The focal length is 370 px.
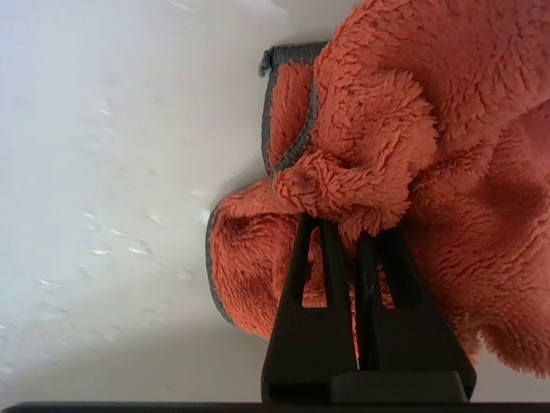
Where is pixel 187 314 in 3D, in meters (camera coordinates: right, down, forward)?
(-0.038, 0.047, 0.167)

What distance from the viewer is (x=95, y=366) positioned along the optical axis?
0.556ft

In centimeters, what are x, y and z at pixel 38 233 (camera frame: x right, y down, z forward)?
(-9.1, 1.1, 15.2)

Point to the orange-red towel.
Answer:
(456, 172)

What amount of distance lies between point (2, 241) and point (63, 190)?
0.033 meters

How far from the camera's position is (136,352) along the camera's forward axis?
0.169 meters

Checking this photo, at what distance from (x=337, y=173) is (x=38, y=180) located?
112mm

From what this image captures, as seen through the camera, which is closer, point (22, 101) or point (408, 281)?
point (408, 281)

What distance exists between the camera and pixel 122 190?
14.8cm

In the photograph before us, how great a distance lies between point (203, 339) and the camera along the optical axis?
169 mm

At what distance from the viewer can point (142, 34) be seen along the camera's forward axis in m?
0.125

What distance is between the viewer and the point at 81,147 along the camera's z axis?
5.57 inches

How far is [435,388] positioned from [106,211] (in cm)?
13.1

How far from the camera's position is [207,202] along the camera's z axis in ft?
0.491

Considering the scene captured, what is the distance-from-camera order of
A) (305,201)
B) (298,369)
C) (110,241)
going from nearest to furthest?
(298,369) < (305,201) < (110,241)

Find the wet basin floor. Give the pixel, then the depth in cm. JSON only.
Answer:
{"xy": [85, 172], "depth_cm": 14.5}

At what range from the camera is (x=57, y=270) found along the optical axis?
15.7 centimetres

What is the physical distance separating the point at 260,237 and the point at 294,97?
0.163ft

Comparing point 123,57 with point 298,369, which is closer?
point 298,369
